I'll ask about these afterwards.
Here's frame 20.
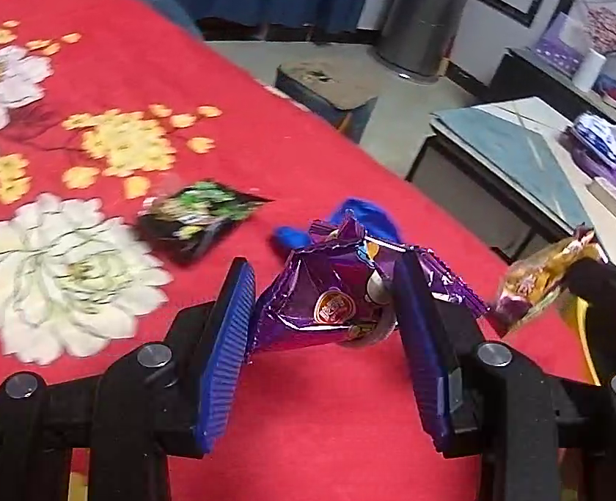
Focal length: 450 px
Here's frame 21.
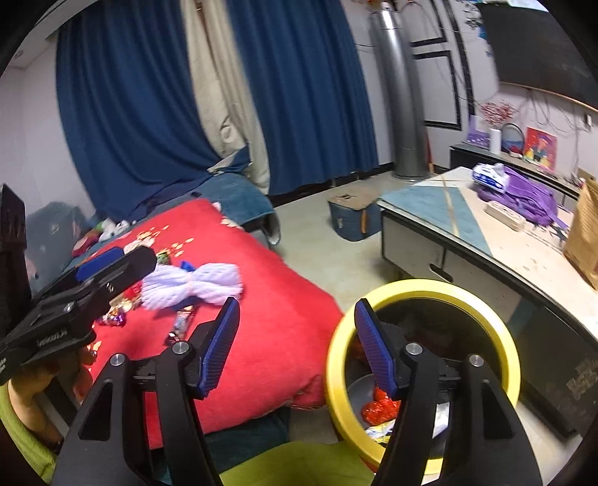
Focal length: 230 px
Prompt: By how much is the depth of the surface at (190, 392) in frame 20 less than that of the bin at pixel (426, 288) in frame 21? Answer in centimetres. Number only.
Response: 22.0

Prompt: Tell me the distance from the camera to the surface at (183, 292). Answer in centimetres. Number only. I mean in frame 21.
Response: 26.9

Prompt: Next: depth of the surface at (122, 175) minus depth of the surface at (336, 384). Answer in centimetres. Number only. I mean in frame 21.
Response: 109.7

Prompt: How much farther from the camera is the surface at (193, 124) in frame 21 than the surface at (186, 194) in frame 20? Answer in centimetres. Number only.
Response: 116.8

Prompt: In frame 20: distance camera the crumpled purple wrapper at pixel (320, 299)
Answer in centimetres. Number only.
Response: 12.2

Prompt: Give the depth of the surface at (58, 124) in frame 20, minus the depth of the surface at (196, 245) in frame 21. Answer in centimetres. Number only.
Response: -16.0

